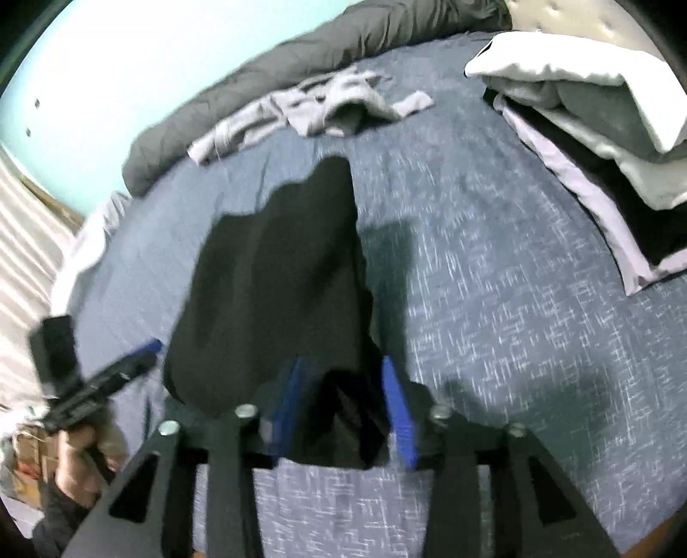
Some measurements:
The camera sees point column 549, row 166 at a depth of 19.3 cm.
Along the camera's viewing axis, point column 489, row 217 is 21.5 cm out.
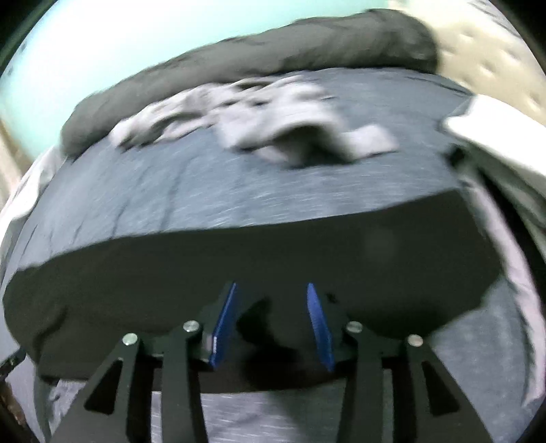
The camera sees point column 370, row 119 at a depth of 31.6 cm.
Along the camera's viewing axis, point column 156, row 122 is 39.2 cm out.
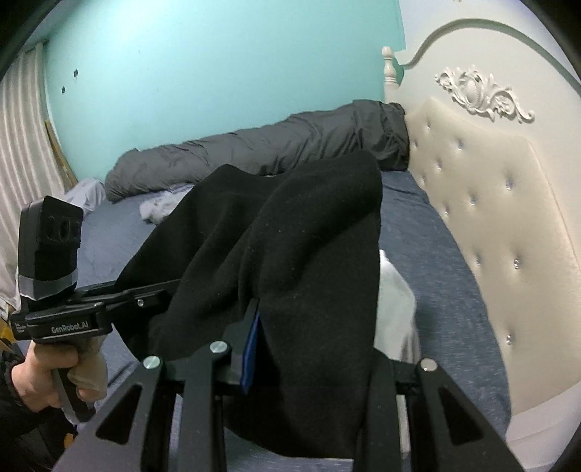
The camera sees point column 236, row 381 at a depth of 6.3 cm.
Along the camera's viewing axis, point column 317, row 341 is 7.9 cm out.
